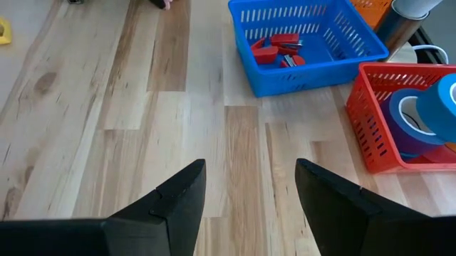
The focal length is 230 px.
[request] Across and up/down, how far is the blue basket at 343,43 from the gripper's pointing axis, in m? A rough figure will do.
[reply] Move 0.13 m to the right and 0.05 m up.
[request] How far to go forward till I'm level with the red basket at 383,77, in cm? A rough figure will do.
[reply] Approx. 16 cm.
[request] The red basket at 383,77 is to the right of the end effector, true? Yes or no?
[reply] Yes
